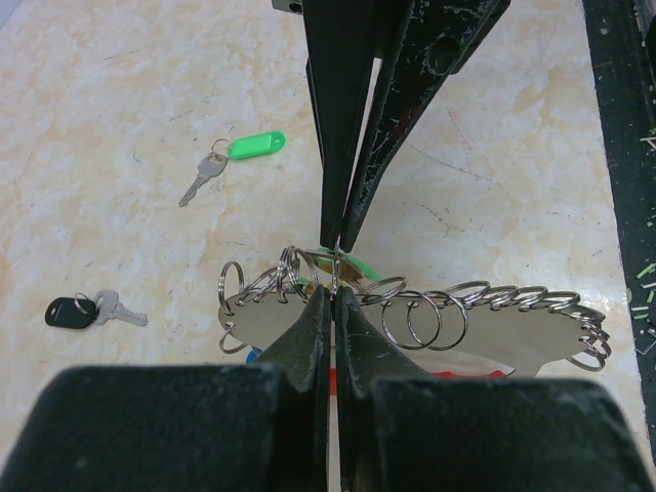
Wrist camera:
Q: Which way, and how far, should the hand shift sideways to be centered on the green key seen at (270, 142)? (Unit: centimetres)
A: That's 5 cm to the left.
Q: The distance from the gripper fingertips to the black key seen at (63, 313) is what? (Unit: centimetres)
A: I estimate 25 cm.
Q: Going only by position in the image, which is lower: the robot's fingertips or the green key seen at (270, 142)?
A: In the image, the robot's fingertips appear lower than the green key seen at (270, 142).
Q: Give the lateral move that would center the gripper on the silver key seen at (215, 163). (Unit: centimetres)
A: It comes to 10 cm to the left.
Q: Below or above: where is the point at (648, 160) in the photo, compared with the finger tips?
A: The point at (648, 160) appears above the finger tips in the photo.
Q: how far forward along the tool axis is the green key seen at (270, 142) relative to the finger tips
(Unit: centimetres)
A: 18 cm.
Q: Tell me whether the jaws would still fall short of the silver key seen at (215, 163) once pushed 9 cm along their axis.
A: yes
